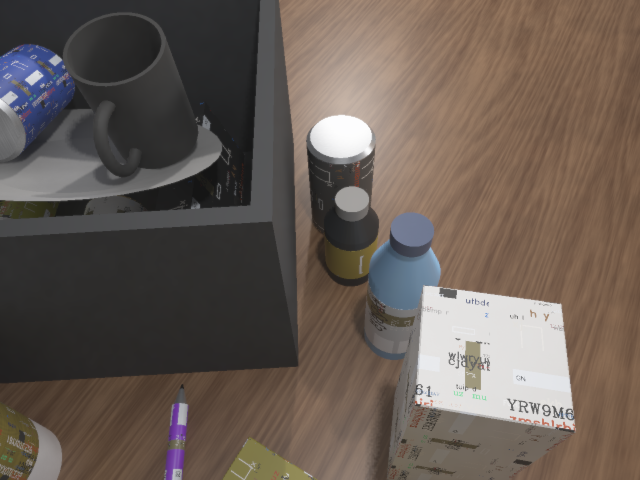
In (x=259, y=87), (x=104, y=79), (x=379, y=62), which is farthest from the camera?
(x=379, y=62)

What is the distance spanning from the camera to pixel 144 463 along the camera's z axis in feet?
1.370

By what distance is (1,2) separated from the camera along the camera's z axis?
462mm

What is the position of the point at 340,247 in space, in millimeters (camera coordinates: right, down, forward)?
(19, 7, 459)

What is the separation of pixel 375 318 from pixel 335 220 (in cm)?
9.6

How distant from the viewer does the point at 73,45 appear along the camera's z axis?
374 mm

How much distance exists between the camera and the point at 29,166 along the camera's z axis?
42.6 centimetres

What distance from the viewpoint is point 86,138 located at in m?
0.503

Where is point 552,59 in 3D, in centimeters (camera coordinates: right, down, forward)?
(34.0, -26.4, 72.5)

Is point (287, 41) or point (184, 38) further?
point (287, 41)

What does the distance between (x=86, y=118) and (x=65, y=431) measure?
312 millimetres

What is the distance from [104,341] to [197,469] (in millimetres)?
132

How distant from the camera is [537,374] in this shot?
255 millimetres

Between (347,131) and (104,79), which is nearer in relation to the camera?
(104,79)

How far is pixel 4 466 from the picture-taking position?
35.0cm

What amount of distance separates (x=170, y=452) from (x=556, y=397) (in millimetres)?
306

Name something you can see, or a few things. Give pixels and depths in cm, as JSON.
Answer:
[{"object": "box", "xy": [480, 388], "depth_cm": 25.2}, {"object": "mug", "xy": [137, 102], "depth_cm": 37.0}]

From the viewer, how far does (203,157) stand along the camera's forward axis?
0.445m
